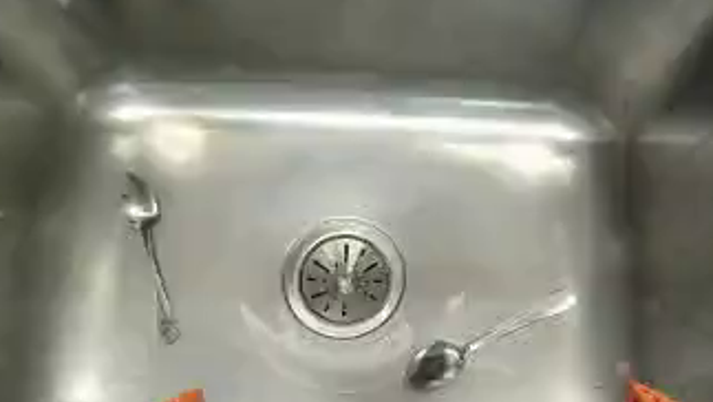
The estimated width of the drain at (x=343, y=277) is 11.0 cm.
